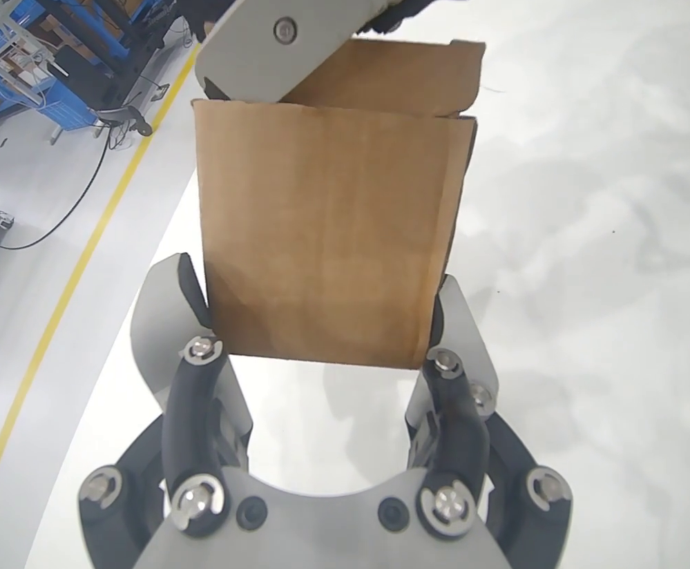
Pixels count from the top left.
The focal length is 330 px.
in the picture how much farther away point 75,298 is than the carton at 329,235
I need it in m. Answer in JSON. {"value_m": 1.382}
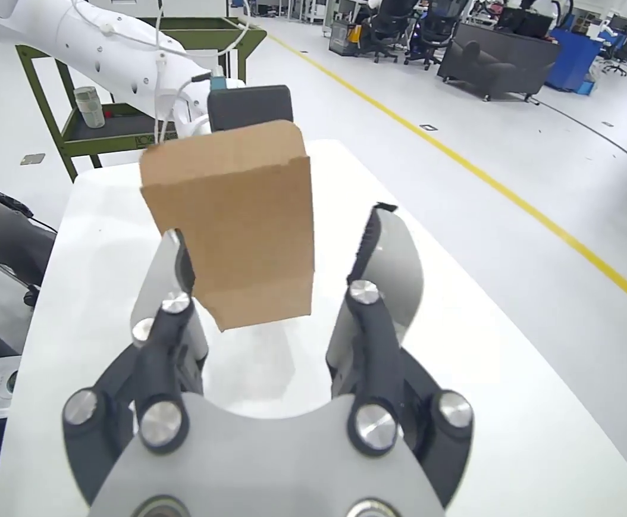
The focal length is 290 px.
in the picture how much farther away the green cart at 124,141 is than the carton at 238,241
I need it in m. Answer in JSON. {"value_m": 0.709}
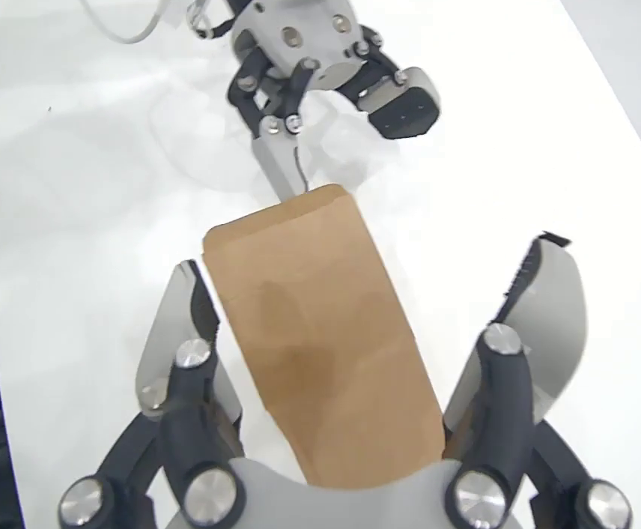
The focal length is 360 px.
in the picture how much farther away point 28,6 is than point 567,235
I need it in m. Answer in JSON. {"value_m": 0.056}
